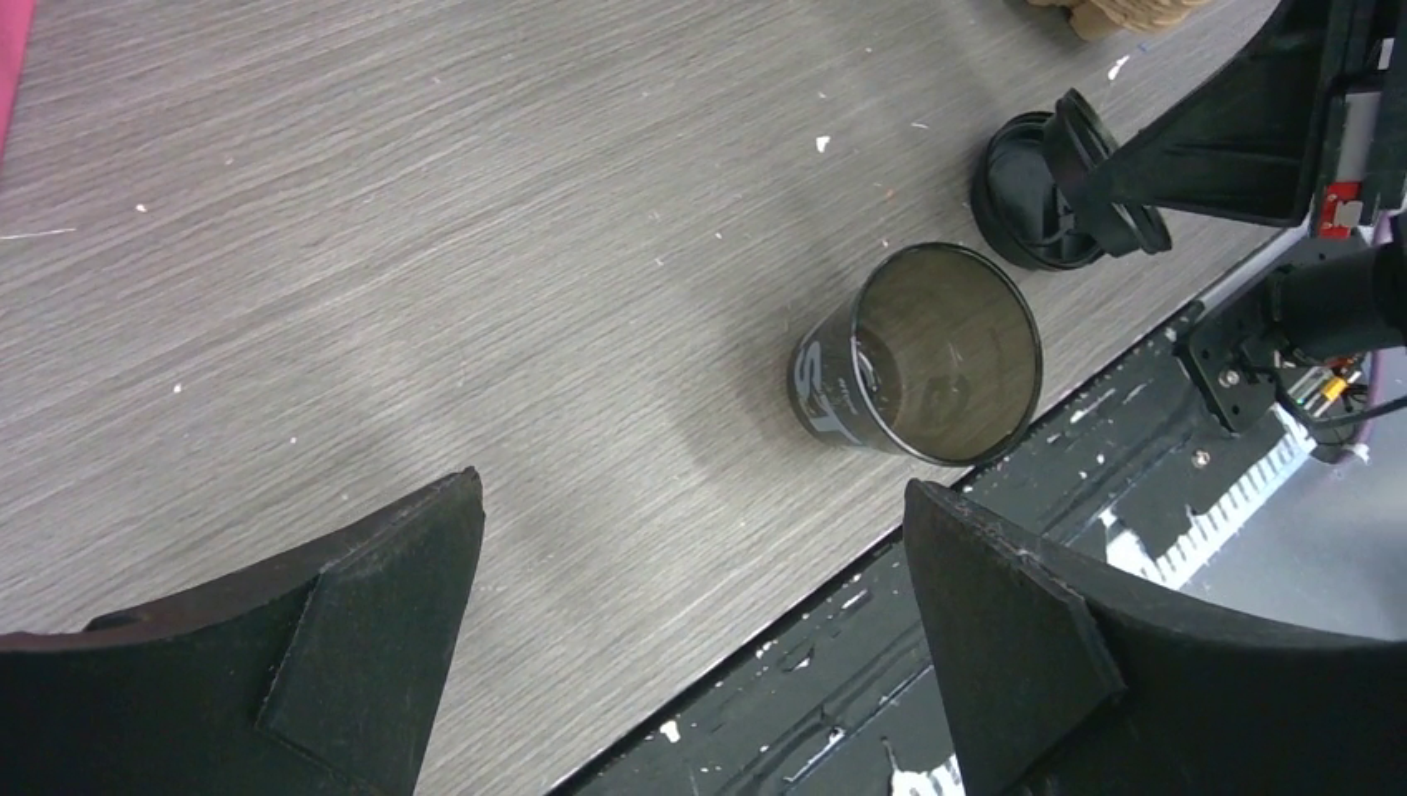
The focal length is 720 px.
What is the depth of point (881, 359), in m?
0.365
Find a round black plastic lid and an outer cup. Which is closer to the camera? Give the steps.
Round black plastic lid: at (1022, 214), depth ≈ 40.0 cm
Outer cup: at (916, 365), depth ≈ 35.0 cm
Compare the depths: 35.0 < 40.0
Answer: outer cup
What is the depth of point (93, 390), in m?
0.267
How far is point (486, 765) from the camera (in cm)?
29.4
